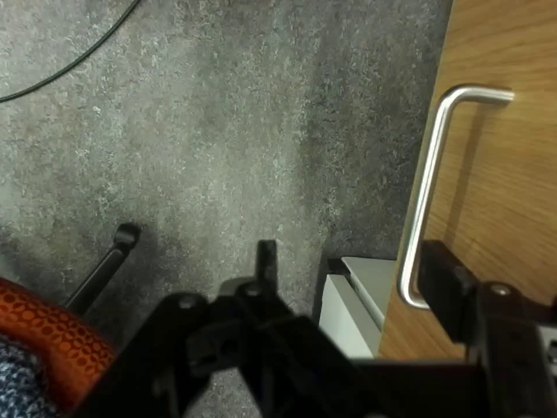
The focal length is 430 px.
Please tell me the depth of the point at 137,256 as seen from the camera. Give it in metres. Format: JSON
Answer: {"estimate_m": 1.035}
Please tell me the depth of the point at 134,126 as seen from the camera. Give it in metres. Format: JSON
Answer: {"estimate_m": 0.944}
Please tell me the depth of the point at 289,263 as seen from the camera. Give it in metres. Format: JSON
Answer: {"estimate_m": 1.076}
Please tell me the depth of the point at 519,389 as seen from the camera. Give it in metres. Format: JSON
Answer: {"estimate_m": 0.079}
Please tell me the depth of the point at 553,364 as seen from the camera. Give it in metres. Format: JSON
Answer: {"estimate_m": 0.117}
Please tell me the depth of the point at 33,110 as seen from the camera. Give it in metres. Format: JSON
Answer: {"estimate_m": 0.916}
